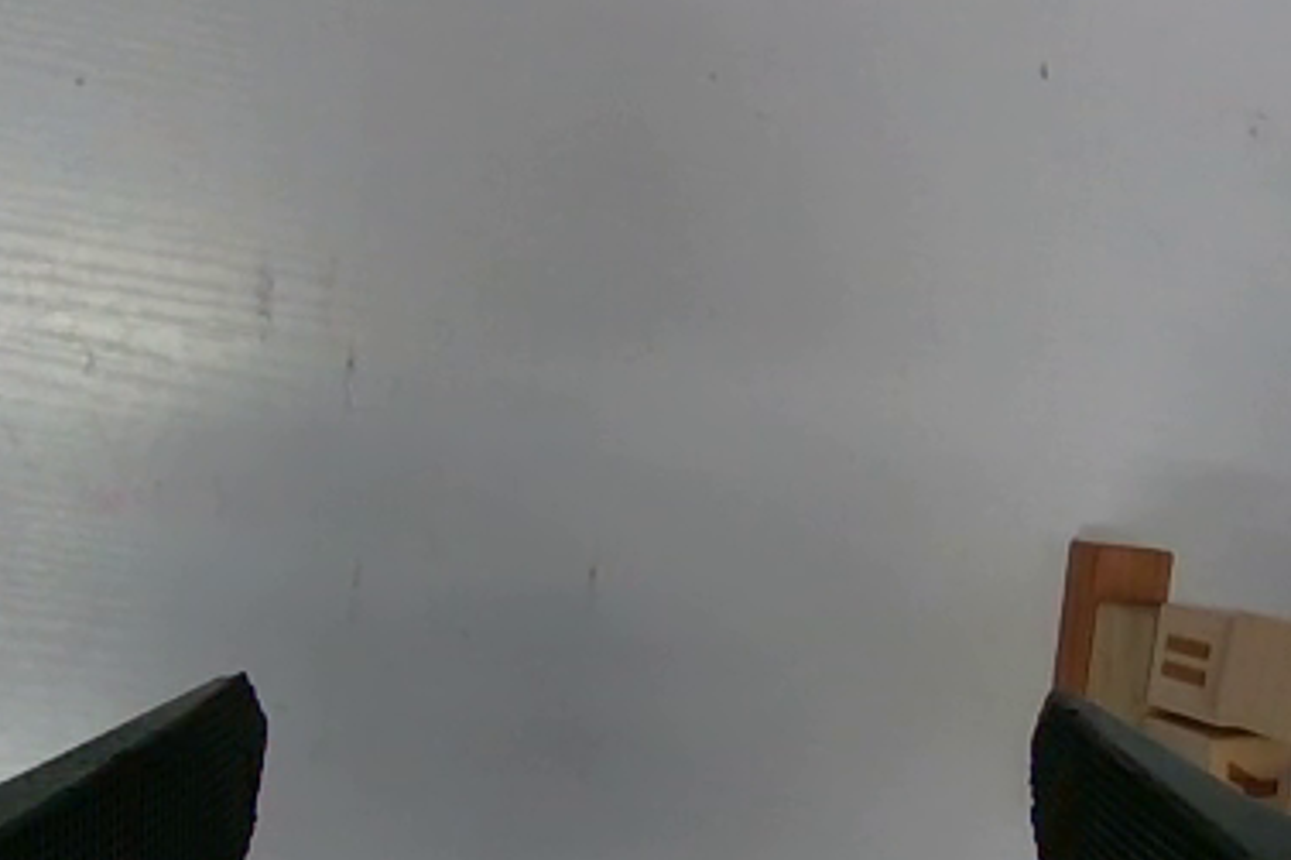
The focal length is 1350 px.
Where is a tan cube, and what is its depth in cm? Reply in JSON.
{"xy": [1285, 680], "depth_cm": 33.9}
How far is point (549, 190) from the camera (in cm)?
36.0
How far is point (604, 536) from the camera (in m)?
0.375
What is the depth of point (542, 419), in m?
0.366
